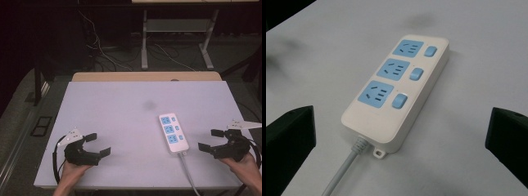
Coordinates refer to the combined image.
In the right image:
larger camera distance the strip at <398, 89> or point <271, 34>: Point <271, 34>.
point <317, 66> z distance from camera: 32.3 centimeters.
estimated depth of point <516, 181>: 15.5 centimeters.
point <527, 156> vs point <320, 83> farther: Point <320, 83>.
